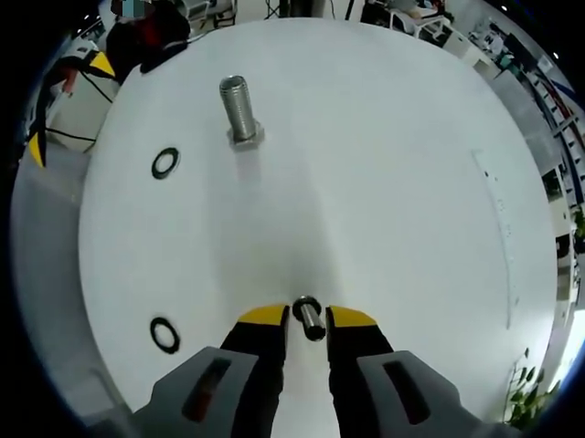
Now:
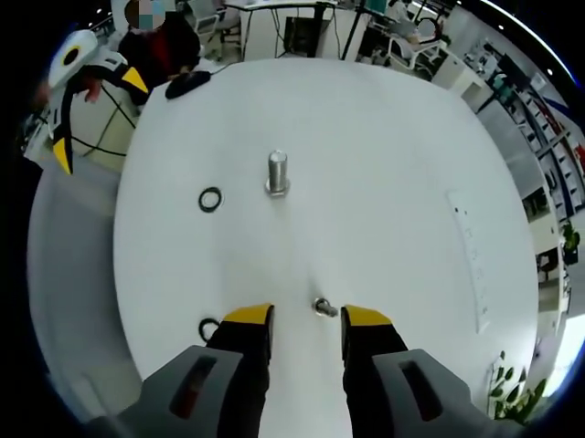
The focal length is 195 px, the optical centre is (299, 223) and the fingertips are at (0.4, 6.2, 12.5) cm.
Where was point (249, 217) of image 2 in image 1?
[208, 178]
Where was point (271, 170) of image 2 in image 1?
[229, 105]
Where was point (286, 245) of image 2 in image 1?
[257, 213]
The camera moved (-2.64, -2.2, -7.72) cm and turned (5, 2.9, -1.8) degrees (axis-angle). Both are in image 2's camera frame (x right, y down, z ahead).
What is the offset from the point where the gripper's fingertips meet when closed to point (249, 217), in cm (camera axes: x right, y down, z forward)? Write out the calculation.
Same point in image 1: (208, 178)
Lens distortion: too large to triangulate
Depth ≈ 23.0 cm
Right of the camera ≈ -6.1 cm
Down from the camera ≈ -0.7 cm
Offset = (right, down, depth) − fingertips = (-6.1, -0.7, 23.0) − (0.4, 6.2, 12.5) = (-6.5, -6.9, 10.5) cm
Between the fingers? no
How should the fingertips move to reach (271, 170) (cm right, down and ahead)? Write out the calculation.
Same point in image 1: (229, 105)
Lens distortion: too large to triangulate
Depth ≈ 19.8 cm
Right of the camera ≈ -2.9 cm
Down from the camera ≈ -5.6 cm
Offset = (right, down, depth) − fingertips = (-2.9, -5.6, 19.8) − (0.4, 6.2, 12.5) = (-3.3, -11.8, 7.3) cm
Between the fingers? no
